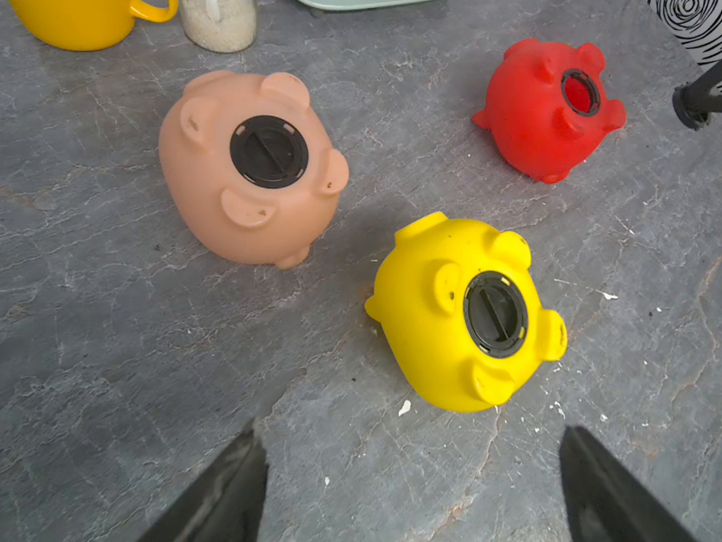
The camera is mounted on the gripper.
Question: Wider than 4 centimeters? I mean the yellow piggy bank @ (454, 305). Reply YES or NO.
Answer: YES

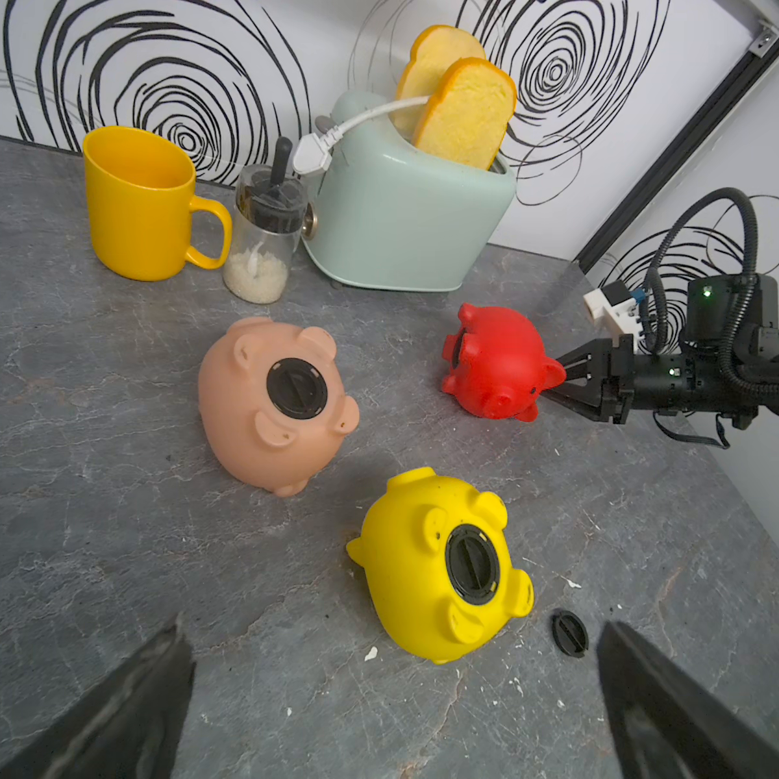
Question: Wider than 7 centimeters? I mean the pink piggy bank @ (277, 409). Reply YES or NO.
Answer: YES

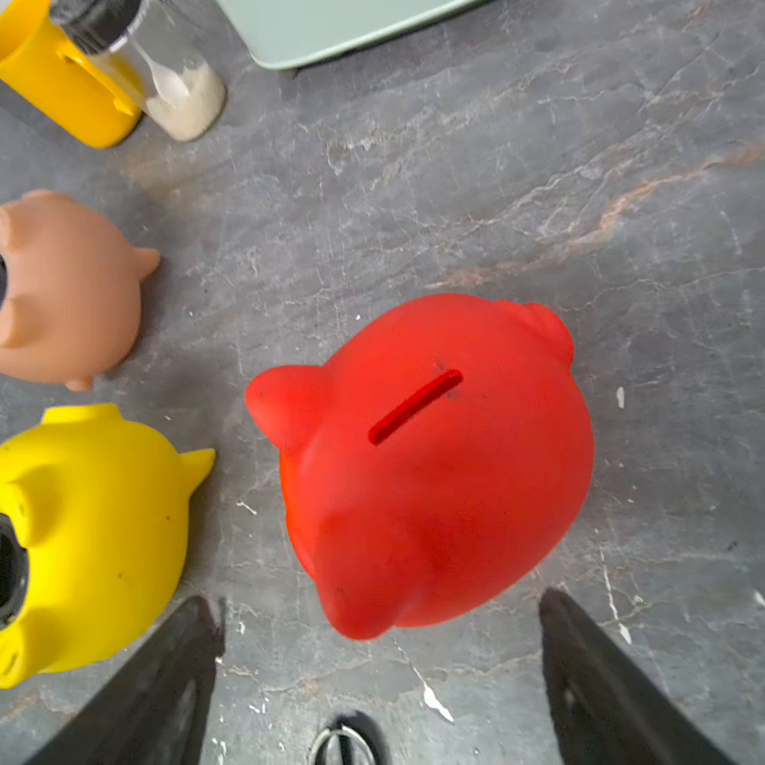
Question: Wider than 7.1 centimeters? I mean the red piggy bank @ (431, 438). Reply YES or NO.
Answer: YES

